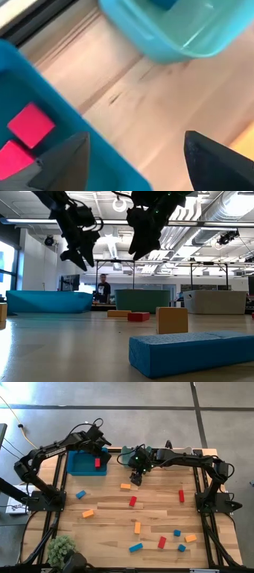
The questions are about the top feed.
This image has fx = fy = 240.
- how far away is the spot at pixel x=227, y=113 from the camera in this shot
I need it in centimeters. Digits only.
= 29.0
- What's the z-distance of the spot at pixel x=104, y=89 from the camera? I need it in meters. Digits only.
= 0.260
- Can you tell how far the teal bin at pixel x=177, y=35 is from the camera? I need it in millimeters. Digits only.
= 285
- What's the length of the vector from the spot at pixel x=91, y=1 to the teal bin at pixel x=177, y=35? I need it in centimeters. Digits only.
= 10.6
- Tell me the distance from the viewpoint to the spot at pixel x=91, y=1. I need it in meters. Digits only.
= 0.270
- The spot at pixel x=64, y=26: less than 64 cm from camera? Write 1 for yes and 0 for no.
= 1
